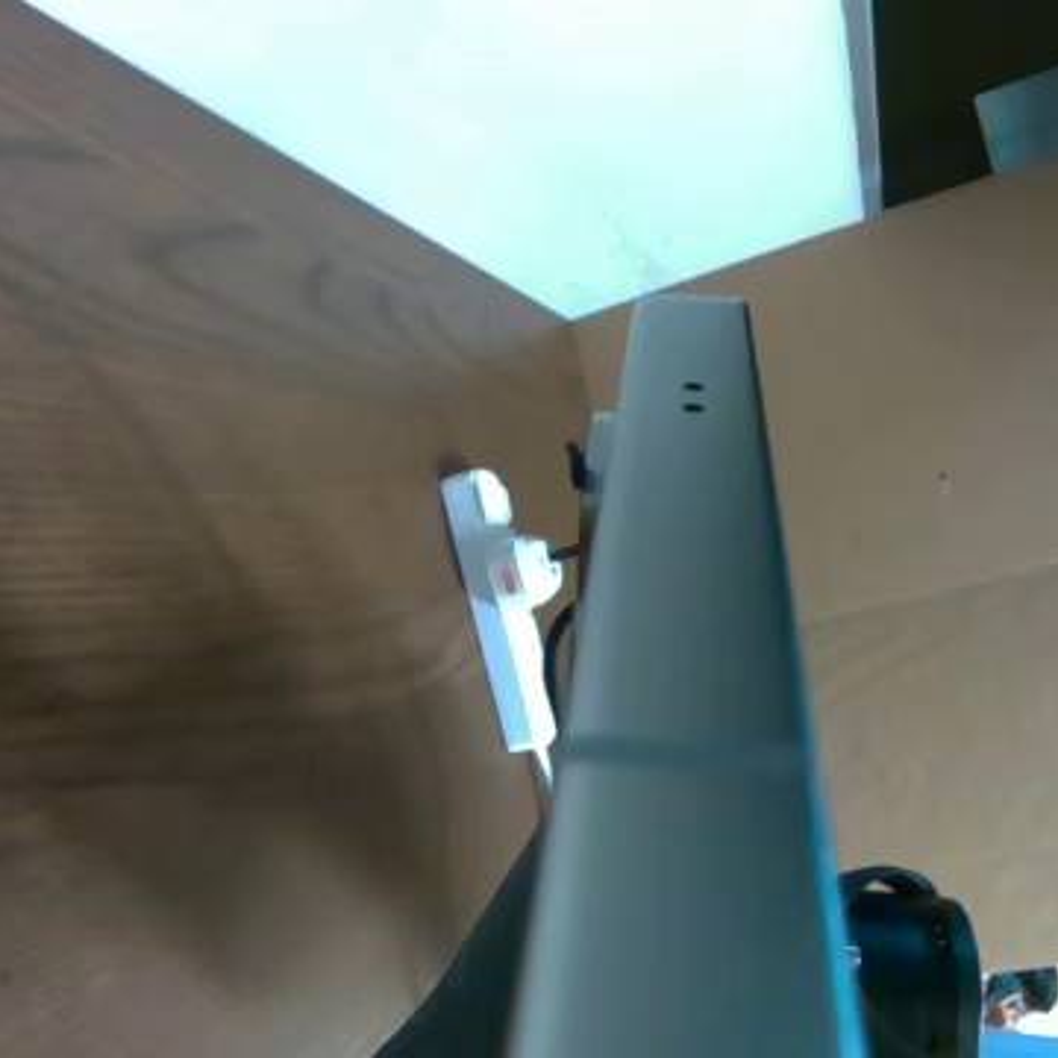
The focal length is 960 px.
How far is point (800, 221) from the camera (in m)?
0.99
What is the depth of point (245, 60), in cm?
50.0
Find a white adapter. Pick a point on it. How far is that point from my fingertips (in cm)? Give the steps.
Where the fingertips would meet: pixel (648, 867), depth ≈ 9.5 cm
White adapter: pixel (509, 571), depth ≈ 66.7 cm
Ahead = object depth − fingertip depth = 66.7 − 9.5 = 57.2 cm
Right of the fingertips ≈ -10.2 cm
Down from the fingertips ≈ -0.5 cm
Straight-line distance = √(ahead² + right² + down²) = √(57.2² + (-10.2)² + (-0.5)²) = 58.1 cm
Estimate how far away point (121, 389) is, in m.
0.41
